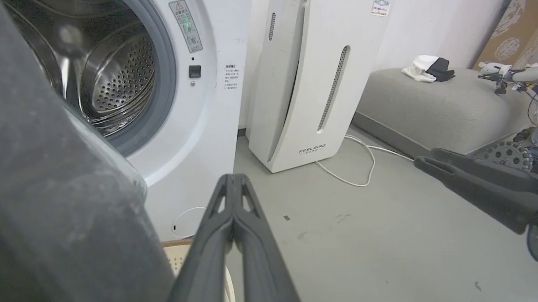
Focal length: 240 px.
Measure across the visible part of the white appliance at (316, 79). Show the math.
Physical size ~ 41.5 cm
Endpoints: (257, 68), (363, 89)
Size in pixels = sqrt((363 - 257)**2 + (89 - 68)**2) = 108 px
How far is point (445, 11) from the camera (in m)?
1.311
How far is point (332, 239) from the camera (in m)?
0.772
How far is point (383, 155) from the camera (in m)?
1.219
